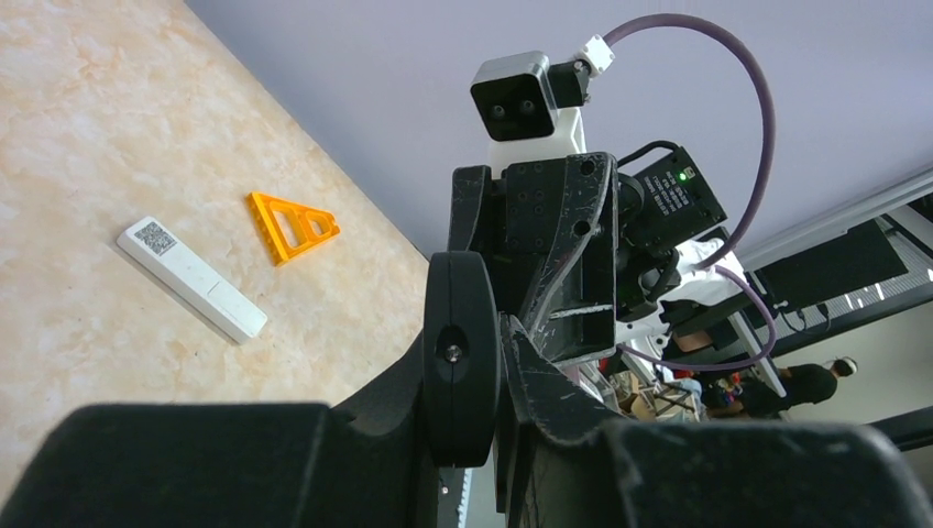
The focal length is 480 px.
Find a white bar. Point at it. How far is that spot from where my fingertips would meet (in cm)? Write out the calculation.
Where the fingertips would meet: pixel (474, 326), depth: about 14.9 cm
White bar: pixel (153, 246), depth: about 43.7 cm
Forward = object depth - fingertip depth = 43.7 - 14.9 = 28.8 cm
Right of the fingertips: about -29.8 cm
Down from the fingertips: about -3.5 cm
Total distance = sqrt(forward^2 + right^2 + down^2) = sqrt(28.8^2 + (-29.8)^2 + (-3.5)^2) = 41.6 cm
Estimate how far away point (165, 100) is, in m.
0.556
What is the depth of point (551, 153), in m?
0.271
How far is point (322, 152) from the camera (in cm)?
76.8
